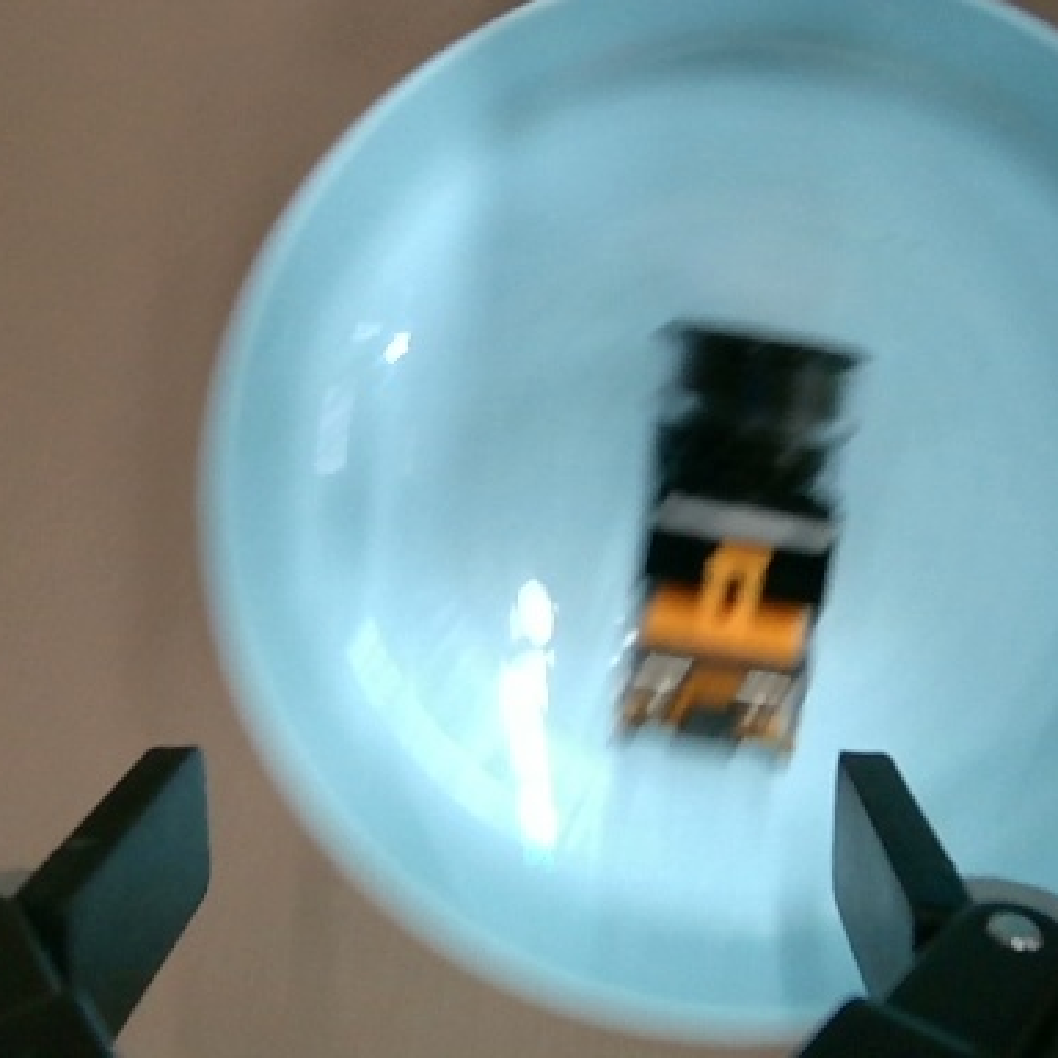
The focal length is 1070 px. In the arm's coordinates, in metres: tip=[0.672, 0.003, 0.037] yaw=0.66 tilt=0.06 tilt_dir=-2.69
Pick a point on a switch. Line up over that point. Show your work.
Switch: pixel (745, 535)
Spot straight below the gripper: (545, 730)
Error right in the picture ≈ 0.035 m
Error up in the picture ≈ 0.041 m
Picture right, in the arm's axes = (cos(yaw), sin(yaw)) = (cos(0.66), sin(0.66)) = (0.790, 0.613)
Picture up, in the arm's axes = (-sin(yaw), cos(yaw)) = (-0.613, 0.790)
Move = error right * picture right + error up * picture up = 0.035 * (0.790, 0.613) + 0.041 * (-0.613, 0.790) = (0.003, 0.054) m
New position = tip + move = (0.672, 0.003) + (0.003, 0.054) = (0.675, 0.057) m
Length of the move = sqrt(0.003^2 + 0.054^2) = 0.054 m
Lined up before the move (within 0.02 m)? 0.054 >= 0.02, so no
